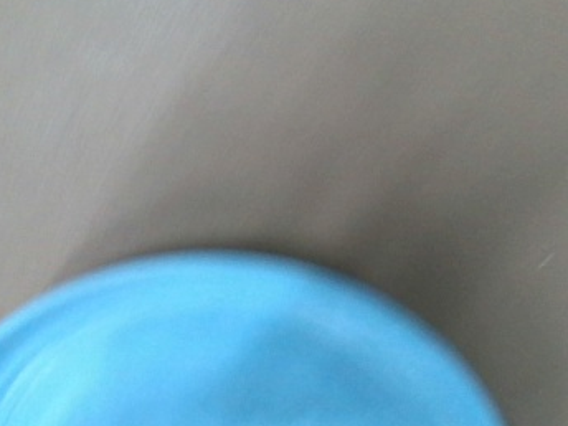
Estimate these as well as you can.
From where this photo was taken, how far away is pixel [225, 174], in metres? 0.197
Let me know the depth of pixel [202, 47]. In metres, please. 0.191
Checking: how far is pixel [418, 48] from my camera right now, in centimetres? 19.6
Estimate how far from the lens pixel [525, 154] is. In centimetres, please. 20.4
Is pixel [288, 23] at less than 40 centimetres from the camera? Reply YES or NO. YES
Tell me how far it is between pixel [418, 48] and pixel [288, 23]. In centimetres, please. 3.9
